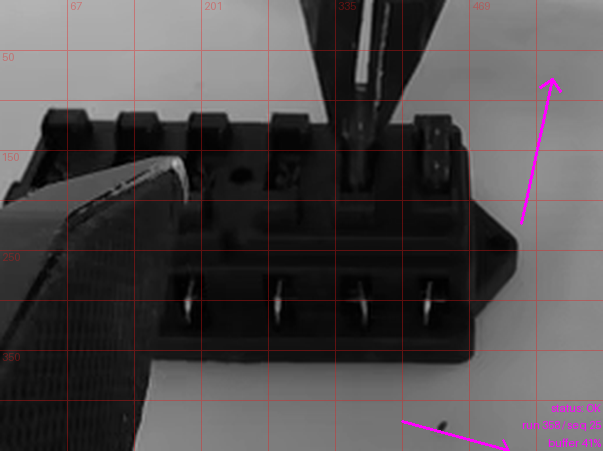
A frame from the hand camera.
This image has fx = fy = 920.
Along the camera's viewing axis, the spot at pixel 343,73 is 7 inches out.
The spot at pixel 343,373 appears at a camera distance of 7 inches.
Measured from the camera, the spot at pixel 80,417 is 3 inches away.
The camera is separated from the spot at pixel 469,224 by 7 inches.
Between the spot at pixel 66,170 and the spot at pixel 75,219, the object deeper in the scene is the spot at pixel 66,170.
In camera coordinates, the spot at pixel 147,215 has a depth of 4 inches.
